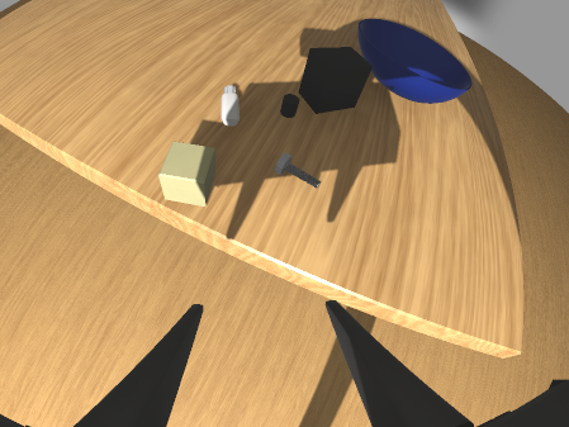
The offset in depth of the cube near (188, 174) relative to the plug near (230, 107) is -3 inches.
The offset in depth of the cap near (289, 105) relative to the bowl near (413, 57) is -5 inches.
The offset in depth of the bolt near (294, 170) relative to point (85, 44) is -3 inches.
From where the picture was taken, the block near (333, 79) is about 11 inches away.
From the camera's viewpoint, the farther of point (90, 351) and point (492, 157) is point (90, 351).
